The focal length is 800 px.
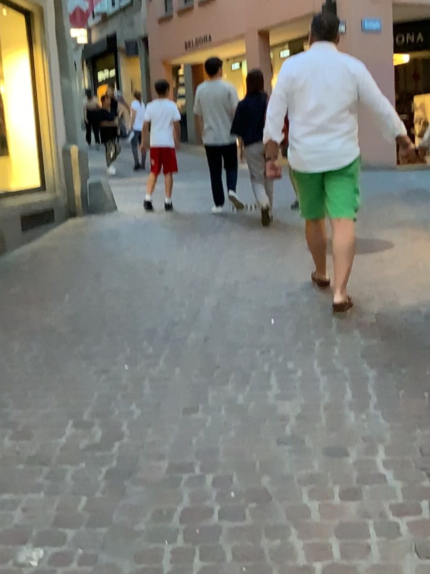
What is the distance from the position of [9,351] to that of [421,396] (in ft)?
7.40

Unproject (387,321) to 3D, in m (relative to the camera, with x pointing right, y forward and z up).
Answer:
(0.97, 4.55, -0.19)

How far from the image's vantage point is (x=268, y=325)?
15.4 ft

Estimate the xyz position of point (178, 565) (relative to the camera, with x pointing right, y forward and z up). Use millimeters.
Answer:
(-107, 2357, -799)

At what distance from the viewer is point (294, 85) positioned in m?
4.65

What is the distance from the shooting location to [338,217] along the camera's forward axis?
4889 millimetres

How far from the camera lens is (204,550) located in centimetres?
242

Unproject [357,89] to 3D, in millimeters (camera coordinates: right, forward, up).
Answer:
(842, 4643, 1159)

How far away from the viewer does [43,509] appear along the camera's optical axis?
2732 mm

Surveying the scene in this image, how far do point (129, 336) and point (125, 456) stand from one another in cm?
159

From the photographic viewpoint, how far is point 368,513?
2569 millimetres

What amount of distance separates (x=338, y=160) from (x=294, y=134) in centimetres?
31

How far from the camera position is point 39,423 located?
346cm

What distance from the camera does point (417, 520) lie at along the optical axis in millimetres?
2514

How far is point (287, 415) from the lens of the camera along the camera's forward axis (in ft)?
11.1
